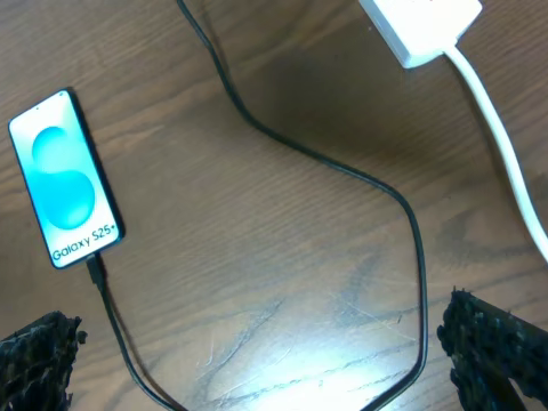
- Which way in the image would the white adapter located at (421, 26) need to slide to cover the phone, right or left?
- left
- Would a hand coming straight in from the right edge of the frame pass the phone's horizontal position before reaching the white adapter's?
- no
